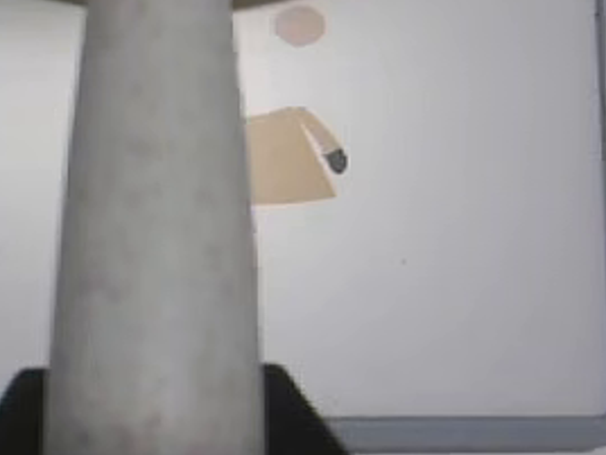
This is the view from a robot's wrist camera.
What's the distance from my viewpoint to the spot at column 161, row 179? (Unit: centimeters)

About 10 centimeters.

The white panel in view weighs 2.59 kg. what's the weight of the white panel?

2.59 kg

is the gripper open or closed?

Can't tell for sure, since only some black parts show at the bottom edge on either side of the big column.

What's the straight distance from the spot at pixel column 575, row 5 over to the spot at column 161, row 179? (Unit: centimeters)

About 23 centimeters.

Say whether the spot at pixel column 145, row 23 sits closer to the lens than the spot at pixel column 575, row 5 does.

Yes.

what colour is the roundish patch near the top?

It's a pale dusty pink.

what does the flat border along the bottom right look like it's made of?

It looks like metal or painted metal, though the blur makes it hard to be certain.

